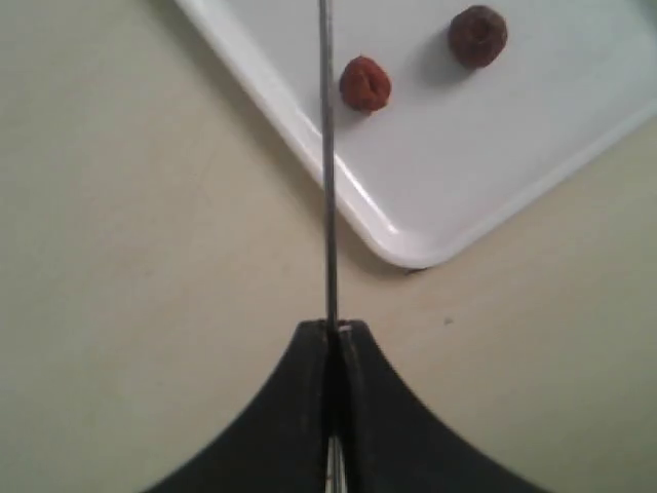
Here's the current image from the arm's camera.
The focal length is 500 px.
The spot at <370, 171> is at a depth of 26 centimetres.
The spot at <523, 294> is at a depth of 26 centimetres.
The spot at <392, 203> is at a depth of 26 centimetres.
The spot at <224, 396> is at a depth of 29 centimetres.
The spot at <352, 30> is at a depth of 26 centimetres.
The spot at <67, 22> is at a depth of 27 centimetres.
